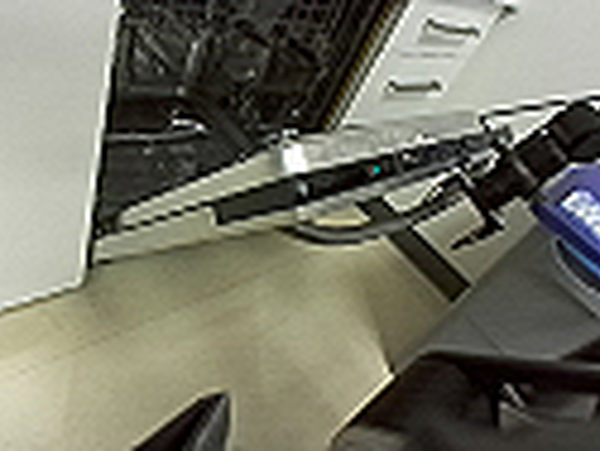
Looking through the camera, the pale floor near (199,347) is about 108.4cm away.
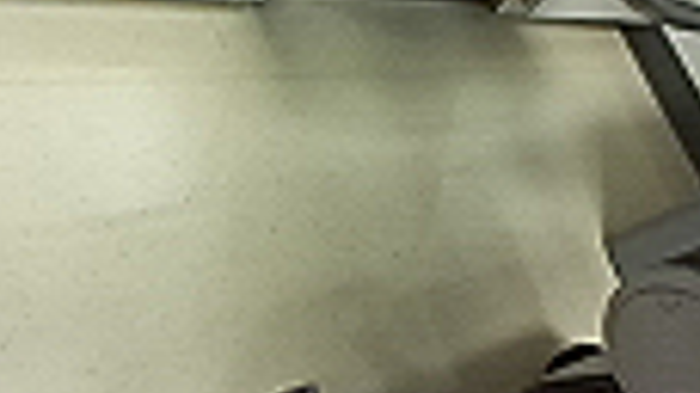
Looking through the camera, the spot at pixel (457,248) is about 102.5cm away.
